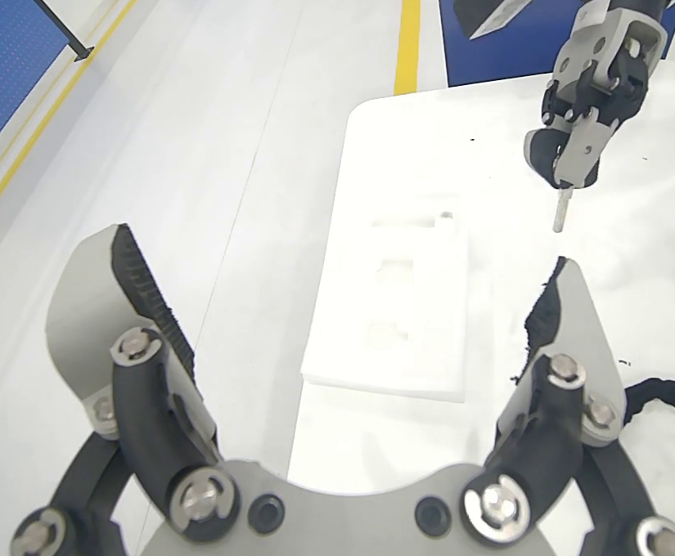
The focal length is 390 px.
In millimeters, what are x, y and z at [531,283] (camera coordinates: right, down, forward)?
(256, 8, 508)

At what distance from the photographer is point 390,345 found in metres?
0.498

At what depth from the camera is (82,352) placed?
9.1 centimetres

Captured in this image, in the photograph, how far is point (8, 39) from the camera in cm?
238.3

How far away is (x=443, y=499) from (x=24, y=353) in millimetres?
2041

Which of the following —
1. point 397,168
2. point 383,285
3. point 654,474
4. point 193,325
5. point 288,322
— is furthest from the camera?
point 193,325

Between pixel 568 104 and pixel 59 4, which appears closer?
pixel 568 104

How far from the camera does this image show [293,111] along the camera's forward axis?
1.787m

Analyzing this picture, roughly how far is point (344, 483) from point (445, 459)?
0.121 m

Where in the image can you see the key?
(561, 209)

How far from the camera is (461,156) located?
0.634m

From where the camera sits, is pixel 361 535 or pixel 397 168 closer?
pixel 361 535

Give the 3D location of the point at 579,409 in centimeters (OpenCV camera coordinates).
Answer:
(4.9, 2.6, 7.8)

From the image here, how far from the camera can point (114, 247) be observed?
0.102 m

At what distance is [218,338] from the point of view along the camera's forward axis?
136.4 centimetres

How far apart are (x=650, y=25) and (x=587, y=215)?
336mm

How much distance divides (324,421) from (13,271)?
2.093m

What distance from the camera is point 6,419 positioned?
1493mm
